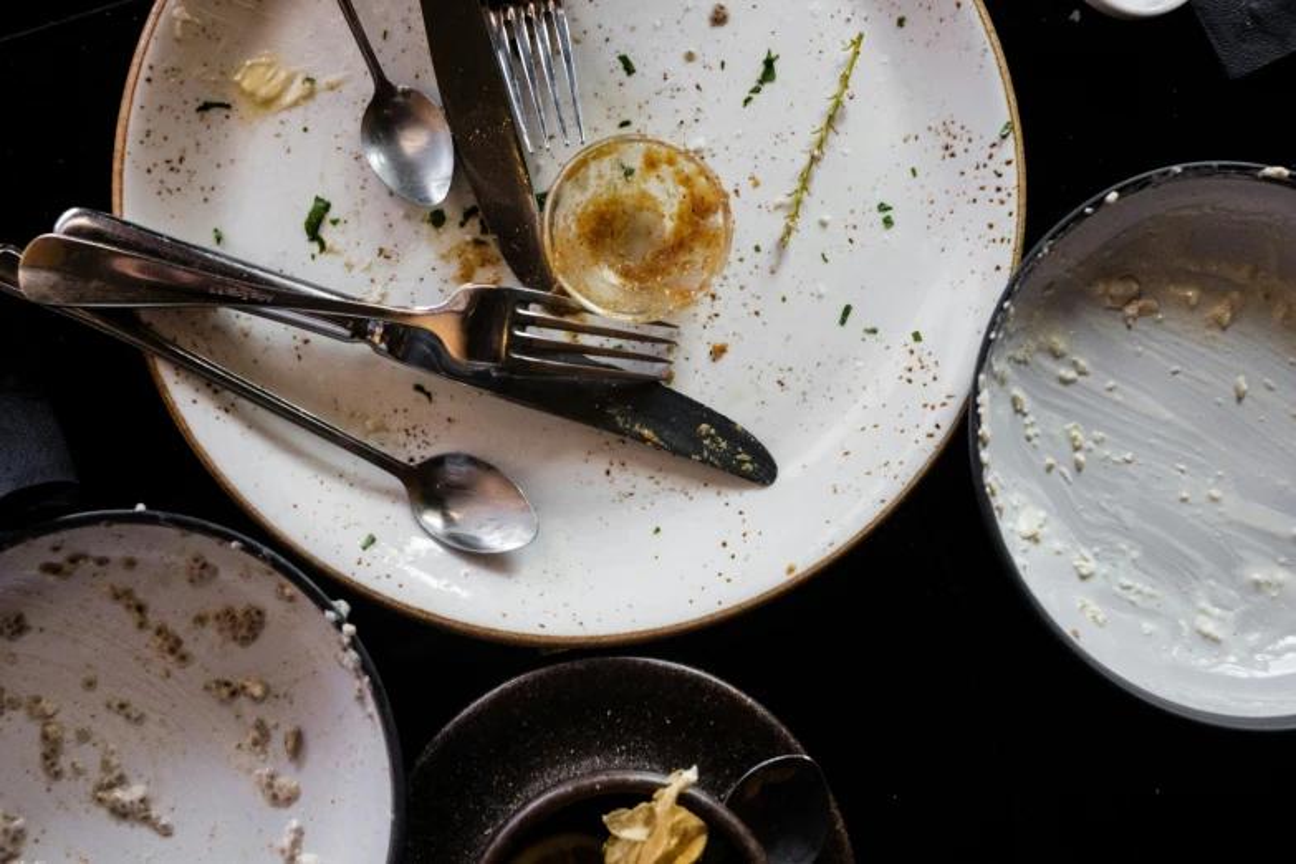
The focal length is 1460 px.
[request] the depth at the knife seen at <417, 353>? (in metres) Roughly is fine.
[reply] 0.44
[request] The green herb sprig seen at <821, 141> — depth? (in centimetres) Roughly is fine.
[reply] 46
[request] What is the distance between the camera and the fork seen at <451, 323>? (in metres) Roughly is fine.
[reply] 0.43
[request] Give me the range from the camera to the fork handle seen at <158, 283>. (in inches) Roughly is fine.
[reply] 17
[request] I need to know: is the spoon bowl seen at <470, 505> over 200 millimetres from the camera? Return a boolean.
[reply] true
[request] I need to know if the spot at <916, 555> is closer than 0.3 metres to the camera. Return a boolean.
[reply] false
